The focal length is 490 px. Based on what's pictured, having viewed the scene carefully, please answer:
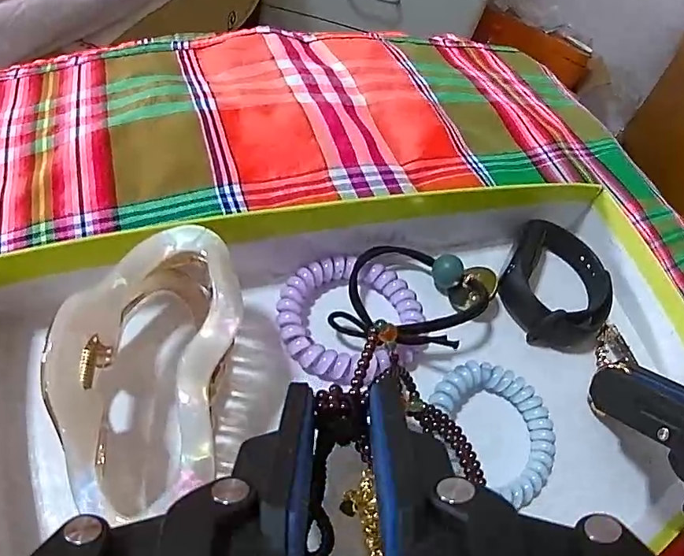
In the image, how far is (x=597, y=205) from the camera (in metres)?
0.22

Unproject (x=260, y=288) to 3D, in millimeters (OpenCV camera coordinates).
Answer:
(-29, 4, 171)

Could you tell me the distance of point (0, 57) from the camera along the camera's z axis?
0.32 m

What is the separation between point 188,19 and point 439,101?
0.52 m

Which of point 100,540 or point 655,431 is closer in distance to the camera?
point 100,540

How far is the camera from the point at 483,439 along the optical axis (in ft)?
0.52

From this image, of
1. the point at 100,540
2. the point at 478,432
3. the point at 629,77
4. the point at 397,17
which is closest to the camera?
the point at 100,540

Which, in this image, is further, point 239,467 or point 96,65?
point 96,65

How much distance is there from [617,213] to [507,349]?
9.8 centimetres

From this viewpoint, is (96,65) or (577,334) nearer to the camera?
(577,334)

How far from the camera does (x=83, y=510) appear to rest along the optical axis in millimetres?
90

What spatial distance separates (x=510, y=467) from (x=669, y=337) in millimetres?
111

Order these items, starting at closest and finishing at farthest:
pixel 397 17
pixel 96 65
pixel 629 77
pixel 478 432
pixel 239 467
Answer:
pixel 239 467
pixel 478 432
pixel 96 65
pixel 397 17
pixel 629 77

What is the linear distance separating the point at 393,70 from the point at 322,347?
0.19 metres

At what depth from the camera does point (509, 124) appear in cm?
28.4

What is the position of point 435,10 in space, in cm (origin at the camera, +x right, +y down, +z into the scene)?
(16.3, -46.3, 73.9)

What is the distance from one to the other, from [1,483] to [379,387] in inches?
4.47

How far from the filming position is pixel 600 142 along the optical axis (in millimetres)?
307

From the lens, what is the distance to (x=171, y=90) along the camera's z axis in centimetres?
21.3

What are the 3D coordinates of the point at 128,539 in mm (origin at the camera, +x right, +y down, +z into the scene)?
(-36, 45, 68)

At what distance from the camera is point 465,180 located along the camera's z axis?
9.60 inches

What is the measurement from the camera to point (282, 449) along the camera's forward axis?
90mm

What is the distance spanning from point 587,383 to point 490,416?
0.05 meters
